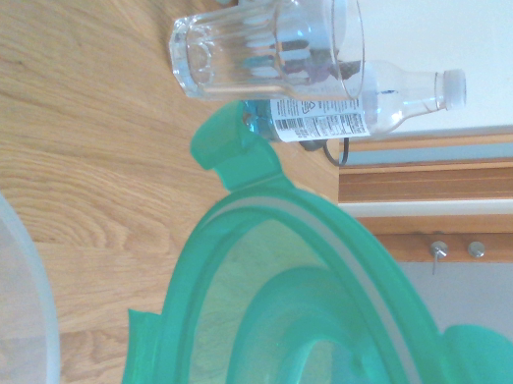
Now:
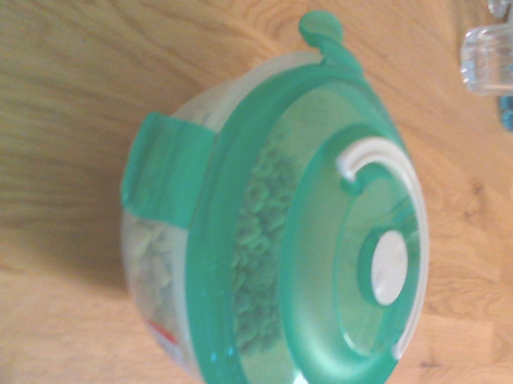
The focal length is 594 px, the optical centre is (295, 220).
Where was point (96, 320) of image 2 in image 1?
out of view
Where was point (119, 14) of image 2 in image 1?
out of view
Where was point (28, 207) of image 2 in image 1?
out of view
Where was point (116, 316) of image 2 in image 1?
out of view
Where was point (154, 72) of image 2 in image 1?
out of view
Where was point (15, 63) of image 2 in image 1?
out of view
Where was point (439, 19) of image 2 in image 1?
[122, 7]
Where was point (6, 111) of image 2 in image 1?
out of view
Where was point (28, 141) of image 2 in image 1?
out of view
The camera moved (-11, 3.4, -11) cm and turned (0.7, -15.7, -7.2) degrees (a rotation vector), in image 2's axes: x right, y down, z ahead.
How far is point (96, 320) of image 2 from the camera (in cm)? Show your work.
Same point in image 1: out of view, so can't triangulate
Depth ≈ 27.0 cm
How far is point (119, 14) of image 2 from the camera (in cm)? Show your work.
Same point in image 1: out of view, so can't triangulate
Depth ≈ 26.4 cm
